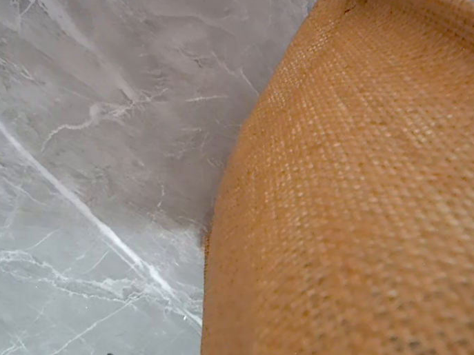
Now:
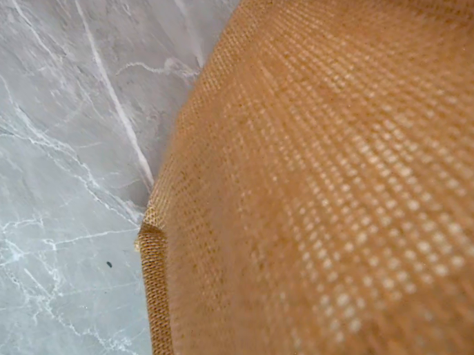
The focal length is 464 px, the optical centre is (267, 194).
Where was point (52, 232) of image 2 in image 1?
[38, 350]
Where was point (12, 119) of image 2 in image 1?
out of view
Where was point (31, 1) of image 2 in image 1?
out of view
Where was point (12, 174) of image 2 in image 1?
out of view
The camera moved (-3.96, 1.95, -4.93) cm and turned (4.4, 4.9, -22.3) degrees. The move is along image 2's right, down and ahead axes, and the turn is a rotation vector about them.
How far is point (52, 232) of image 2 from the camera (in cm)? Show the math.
In image 1: (38, 350)
Lens distortion: small, but non-square pixels can throw off triangulation
Estimated depth ≈ 29.2 cm
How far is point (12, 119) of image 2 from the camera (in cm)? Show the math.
In image 1: out of view, so can't triangulate
Estimated depth ≈ 29.3 cm
